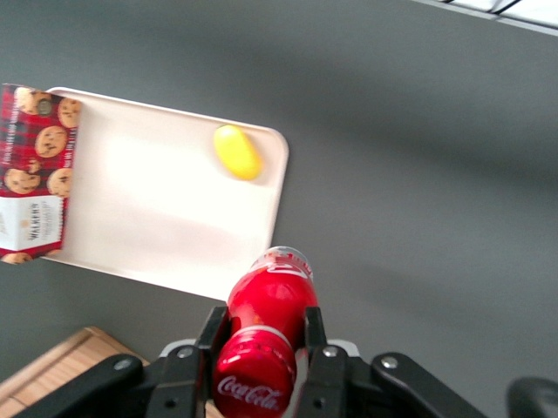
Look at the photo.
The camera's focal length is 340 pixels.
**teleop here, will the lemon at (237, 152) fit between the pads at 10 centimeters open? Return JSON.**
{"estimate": true}

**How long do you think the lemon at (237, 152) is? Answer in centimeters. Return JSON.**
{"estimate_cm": 8.4}

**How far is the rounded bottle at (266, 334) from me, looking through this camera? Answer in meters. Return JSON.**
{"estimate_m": 0.117}

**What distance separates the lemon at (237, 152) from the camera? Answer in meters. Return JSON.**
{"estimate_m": 0.446}

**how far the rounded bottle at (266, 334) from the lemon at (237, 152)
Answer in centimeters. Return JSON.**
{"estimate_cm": 35.5}

